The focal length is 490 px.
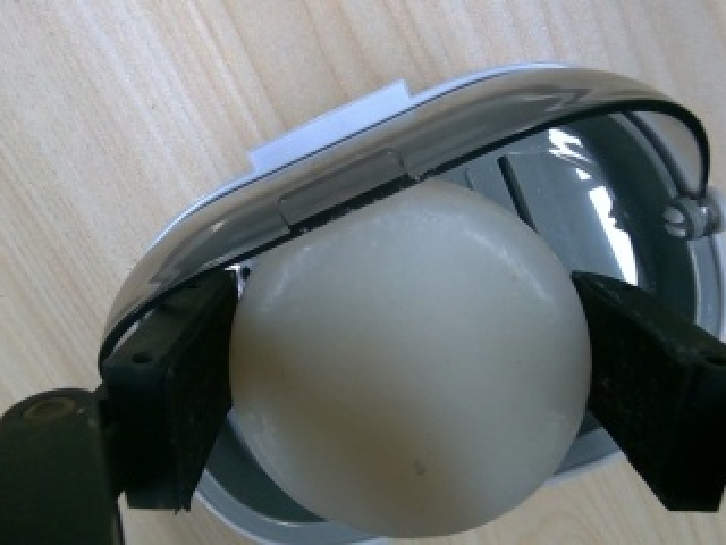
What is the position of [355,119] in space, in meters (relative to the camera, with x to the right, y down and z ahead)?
(-0.002, -0.042, 0.136)

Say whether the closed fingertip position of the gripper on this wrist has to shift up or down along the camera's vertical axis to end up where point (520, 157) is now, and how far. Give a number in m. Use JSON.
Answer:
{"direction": "up", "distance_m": 0.034}

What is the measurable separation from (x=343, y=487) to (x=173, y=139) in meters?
0.108

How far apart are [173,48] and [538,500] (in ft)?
0.615

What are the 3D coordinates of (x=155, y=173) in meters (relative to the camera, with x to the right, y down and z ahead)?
(-0.060, -0.029, 0.143)

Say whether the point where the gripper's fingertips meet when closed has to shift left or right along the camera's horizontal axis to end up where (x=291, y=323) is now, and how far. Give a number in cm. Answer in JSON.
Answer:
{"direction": "left", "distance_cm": 1.9}

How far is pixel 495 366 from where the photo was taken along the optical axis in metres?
0.073

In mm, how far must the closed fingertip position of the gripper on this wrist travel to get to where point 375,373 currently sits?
40

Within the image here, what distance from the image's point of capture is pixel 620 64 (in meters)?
0.135

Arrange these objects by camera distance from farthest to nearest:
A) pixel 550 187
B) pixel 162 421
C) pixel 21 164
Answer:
pixel 21 164 → pixel 550 187 → pixel 162 421

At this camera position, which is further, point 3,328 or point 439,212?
point 3,328

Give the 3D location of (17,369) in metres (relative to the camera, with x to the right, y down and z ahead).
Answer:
(-0.113, 0.032, 0.160)

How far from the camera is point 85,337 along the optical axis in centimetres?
15.7

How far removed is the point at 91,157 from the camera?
142 mm

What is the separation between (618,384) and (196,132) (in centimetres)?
12.2

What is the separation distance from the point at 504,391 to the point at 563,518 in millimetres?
136

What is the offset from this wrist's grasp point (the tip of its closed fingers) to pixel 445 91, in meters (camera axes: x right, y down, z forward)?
(0.014, -0.055, 0.019)

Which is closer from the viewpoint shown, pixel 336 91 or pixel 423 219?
pixel 423 219

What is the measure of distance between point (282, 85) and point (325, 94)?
0.040 ft

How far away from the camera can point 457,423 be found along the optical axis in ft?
0.245

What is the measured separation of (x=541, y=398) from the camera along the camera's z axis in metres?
0.075

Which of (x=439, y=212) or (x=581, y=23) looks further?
(x=581, y=23)

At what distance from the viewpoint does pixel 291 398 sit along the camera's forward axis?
2.98 inches

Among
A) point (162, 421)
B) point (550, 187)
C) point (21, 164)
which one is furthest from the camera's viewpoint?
point (21, 164)

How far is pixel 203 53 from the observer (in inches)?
5.28

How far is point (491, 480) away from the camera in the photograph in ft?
0.253

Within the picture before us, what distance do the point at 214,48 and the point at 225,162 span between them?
30mm
